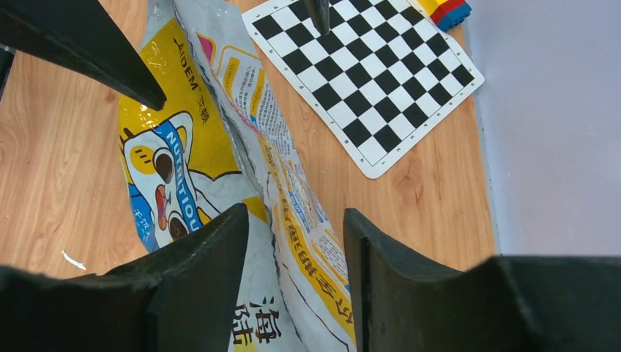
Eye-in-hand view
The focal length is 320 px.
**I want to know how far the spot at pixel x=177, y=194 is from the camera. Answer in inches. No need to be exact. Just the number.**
8

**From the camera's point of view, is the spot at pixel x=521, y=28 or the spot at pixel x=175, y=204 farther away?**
spot at pixel x=521, y=28

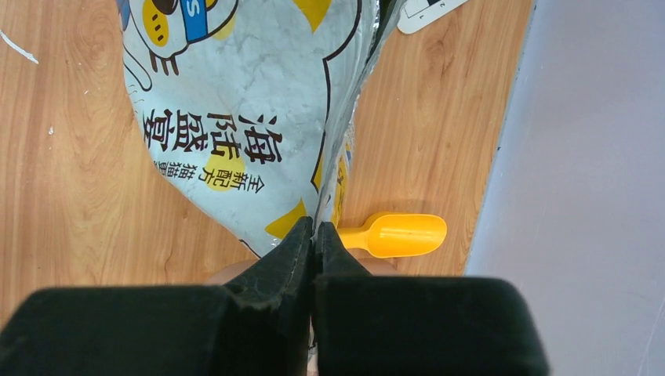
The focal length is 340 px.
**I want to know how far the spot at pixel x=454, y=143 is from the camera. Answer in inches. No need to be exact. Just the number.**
20

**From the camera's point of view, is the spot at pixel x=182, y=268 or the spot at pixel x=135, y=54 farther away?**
spot at pixel x=182, y=268

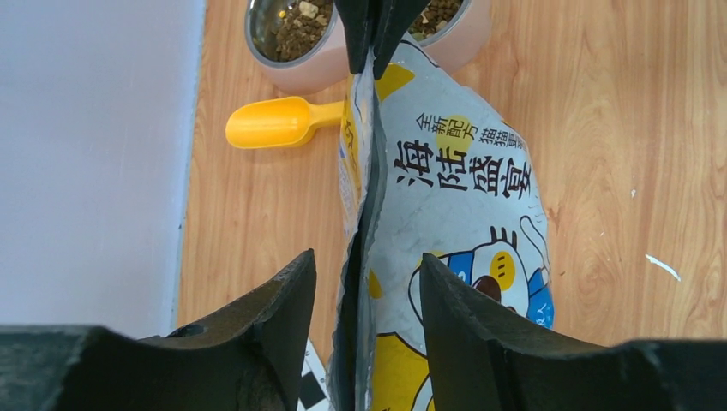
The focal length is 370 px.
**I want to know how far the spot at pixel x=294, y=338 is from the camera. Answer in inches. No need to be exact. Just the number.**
4

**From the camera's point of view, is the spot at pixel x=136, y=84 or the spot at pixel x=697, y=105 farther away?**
spot at pixel x=136, y=84

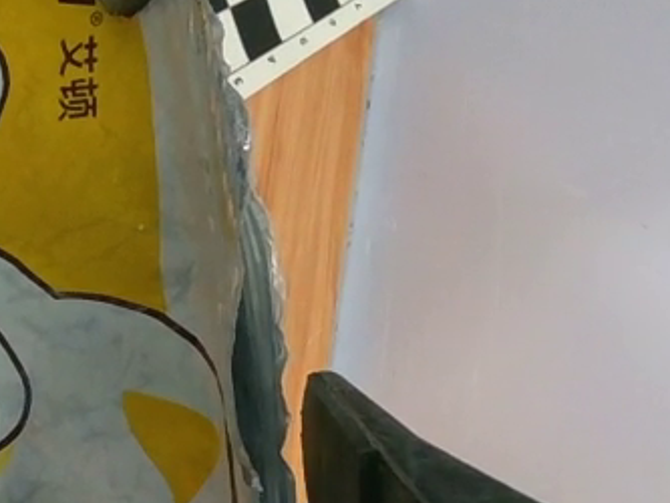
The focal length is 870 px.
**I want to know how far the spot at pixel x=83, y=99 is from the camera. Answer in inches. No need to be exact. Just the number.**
6

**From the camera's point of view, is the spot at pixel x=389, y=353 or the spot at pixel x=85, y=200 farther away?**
spot at pixel x=389, y=353

